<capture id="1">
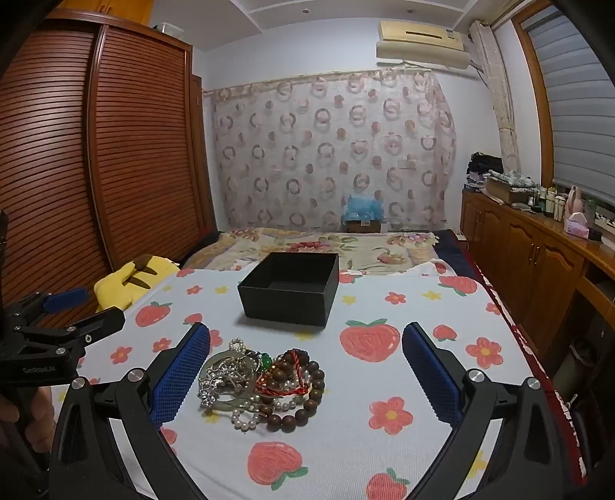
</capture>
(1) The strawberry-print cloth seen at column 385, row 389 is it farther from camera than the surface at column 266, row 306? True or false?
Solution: false
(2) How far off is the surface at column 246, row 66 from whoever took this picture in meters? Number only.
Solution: 1.8
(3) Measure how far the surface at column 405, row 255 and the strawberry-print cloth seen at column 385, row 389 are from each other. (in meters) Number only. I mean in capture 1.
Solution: 1.1
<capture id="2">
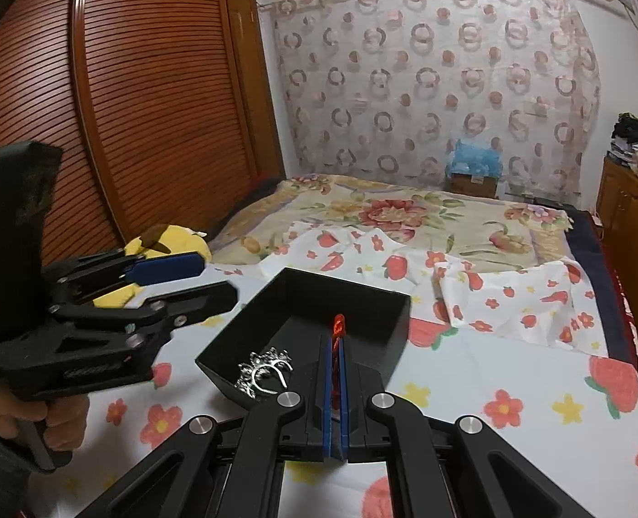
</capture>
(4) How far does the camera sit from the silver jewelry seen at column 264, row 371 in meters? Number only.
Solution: 0.2
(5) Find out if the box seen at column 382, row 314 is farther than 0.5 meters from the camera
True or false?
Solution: false
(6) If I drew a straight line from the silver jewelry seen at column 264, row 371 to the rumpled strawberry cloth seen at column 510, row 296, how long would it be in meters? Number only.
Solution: 0.6
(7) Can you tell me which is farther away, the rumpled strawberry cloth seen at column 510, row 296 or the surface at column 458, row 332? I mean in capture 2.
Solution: rumpled strawberry cloth seen at column 510, row 296
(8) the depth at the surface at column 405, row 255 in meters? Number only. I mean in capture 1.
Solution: 1.2
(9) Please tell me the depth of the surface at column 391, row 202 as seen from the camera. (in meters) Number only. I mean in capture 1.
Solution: 2.1
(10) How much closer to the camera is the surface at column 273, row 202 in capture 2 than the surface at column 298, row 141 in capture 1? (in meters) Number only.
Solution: 0.8
